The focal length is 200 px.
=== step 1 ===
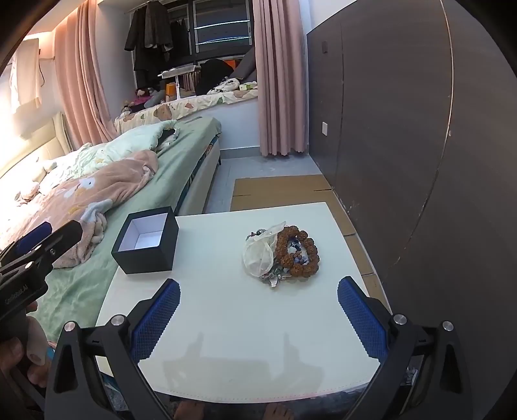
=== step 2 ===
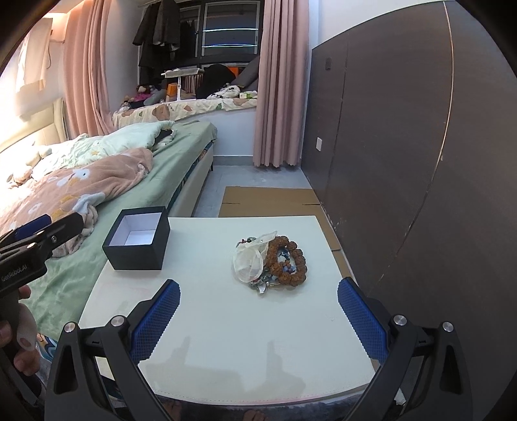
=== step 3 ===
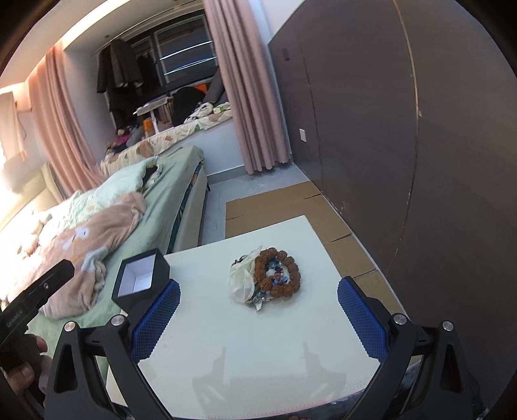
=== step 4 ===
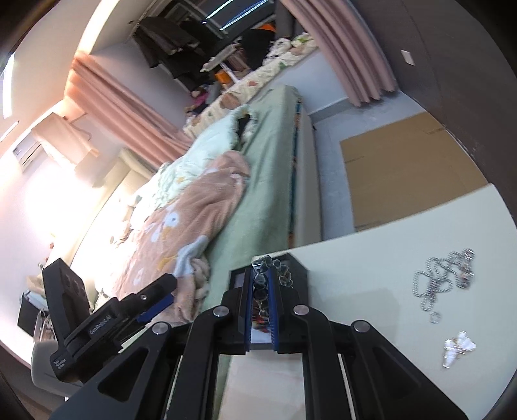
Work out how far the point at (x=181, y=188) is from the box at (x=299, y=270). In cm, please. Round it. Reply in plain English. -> The estimated distance from the box at (x=299, y=270) to the point at (x=181, y=188) is 80 cm.
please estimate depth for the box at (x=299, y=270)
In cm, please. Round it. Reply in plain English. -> The z-distance from the camera to the box at (x=299, y=270) is 25 cm.
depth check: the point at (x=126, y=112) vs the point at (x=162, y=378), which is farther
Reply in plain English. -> Between the point at (x=126, y=112) and the point at (x=162, y=378), the greater distance from the camera belongs to the point at (x=126, y=112).
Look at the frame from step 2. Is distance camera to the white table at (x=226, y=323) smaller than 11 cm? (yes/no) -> no
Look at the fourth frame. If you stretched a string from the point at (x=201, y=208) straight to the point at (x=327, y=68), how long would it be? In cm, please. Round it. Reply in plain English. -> The actual distance between the point at (x=201, y=208) and the point at (x=327, y=68) is close to 143 cm.
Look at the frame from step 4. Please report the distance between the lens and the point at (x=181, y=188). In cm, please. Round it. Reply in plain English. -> From where the picture was taken, the point at (x=181, y=188) is about 90 cm away.
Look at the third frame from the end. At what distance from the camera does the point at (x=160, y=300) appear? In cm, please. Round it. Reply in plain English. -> From where the picture was taken, the point at (x=160, y=300) is about 8 cm away.
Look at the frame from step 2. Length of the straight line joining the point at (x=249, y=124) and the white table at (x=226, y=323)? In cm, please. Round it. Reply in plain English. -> A string stretched from the point at (x=249, y=124) to the white table at (x=226, y=323) would measure 175 cm.
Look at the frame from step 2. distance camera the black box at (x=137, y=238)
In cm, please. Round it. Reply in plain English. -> The distance between the lens and the black box at (x=137, y=238) is 37 cm.
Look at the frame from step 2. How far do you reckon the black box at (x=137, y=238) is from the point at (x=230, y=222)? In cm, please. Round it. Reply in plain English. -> The actual distance between the black box at (x=137, y=238) and the point at (x=230, y=222) is close to 21 cm.
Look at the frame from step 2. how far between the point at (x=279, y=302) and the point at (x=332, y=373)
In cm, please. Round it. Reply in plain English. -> The segment joining the point at (x=279, y=302) and the point at (x=332, y=373) has a length of 13 cm.
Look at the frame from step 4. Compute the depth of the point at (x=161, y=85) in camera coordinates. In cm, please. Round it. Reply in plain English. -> The camera is separated from the point at (x=161, y=85) by 178 cm.
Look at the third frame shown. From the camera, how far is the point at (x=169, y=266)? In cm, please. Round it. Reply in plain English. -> The range from the camera to the point at (x=169, y=266) is 42 cm.
